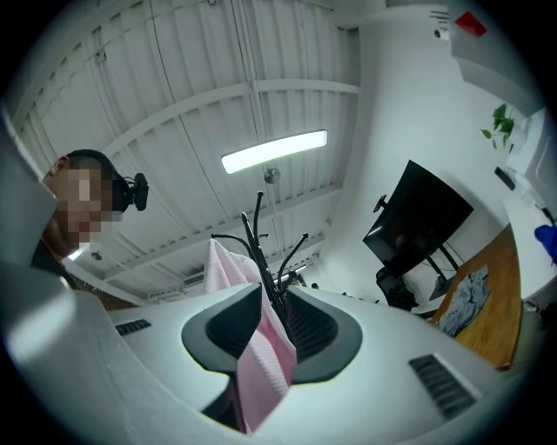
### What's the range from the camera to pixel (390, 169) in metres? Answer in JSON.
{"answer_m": 1.33}

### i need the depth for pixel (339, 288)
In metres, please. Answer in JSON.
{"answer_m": 3.73}

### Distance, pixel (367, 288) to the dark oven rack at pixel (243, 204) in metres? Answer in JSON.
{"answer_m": null}

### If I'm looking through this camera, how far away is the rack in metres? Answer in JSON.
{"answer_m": 0.42}

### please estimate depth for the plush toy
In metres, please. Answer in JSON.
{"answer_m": null}

